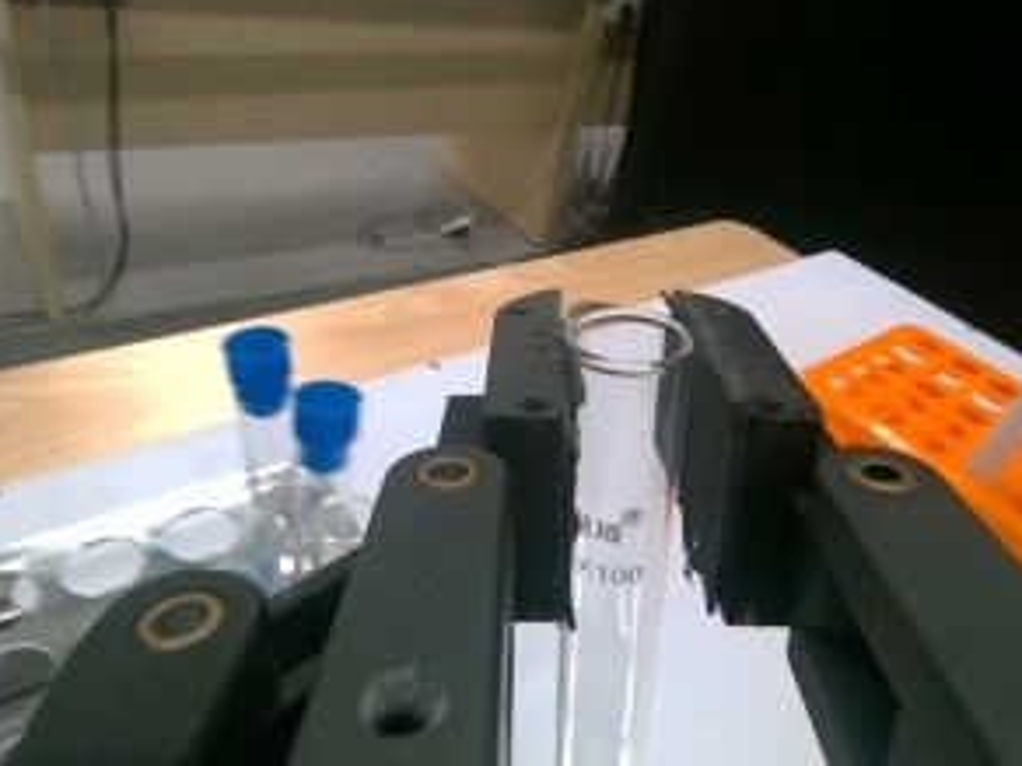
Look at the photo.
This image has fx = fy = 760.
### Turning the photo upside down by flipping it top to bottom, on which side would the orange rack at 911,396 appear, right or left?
right

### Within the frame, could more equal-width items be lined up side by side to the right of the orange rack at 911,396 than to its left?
no

